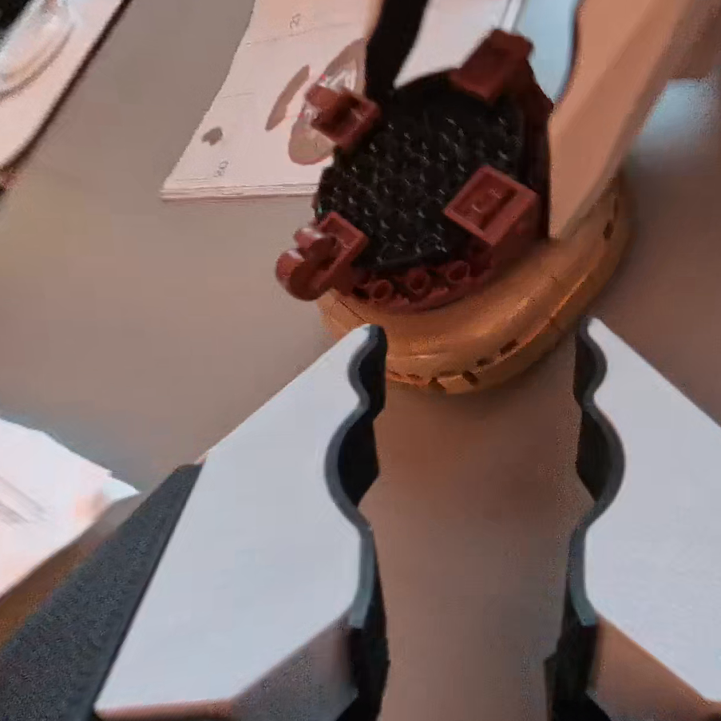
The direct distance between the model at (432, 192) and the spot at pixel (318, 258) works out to 3.5 cm.
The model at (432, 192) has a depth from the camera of 17.1 cm.
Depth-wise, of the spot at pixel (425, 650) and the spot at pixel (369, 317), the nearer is the spot at pixel (425, 650).
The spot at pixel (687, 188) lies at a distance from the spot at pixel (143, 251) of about 25.5 cm.
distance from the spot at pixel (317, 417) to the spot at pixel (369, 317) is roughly 8.6 cm
